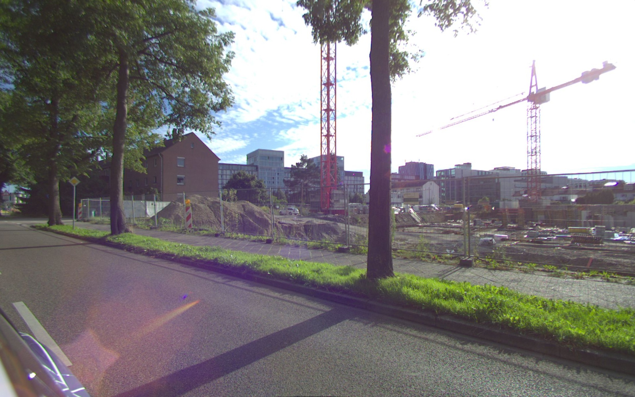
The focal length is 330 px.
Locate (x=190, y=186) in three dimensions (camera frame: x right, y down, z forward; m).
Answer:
(-19.24, -1.72, 52.13)

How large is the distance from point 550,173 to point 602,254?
2335 cm

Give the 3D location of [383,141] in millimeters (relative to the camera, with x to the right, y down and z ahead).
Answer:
(1160, -878, 5364)

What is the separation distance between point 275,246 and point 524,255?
2261cm

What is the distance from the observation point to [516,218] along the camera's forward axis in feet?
242

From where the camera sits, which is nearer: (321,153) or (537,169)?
(321,153)

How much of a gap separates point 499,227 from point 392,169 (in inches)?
2710

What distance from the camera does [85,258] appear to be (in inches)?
371

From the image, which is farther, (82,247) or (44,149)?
(44,149)

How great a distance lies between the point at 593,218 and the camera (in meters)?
58.6

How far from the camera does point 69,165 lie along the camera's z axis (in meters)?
22.9

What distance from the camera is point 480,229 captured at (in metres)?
7.67

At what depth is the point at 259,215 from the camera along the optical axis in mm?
33173

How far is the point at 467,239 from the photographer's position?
8.07 m

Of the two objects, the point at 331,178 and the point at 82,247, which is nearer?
the point at 82,247

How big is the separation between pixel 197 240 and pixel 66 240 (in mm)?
6366

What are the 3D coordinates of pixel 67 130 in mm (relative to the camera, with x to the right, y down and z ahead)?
(-14952, -3969, 20140)

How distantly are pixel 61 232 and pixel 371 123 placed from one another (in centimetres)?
1961

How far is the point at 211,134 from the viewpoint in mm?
16607

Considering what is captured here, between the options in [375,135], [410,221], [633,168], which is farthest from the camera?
[410,221]

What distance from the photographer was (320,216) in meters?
53.2

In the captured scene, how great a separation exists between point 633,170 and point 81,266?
38.7ft

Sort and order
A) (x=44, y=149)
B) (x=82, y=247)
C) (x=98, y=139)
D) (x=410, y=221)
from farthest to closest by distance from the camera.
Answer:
1. (x=410, y=221)
2. (x=98, y=139)
3. (x=44, y=149)
4. (x=82, y=247)
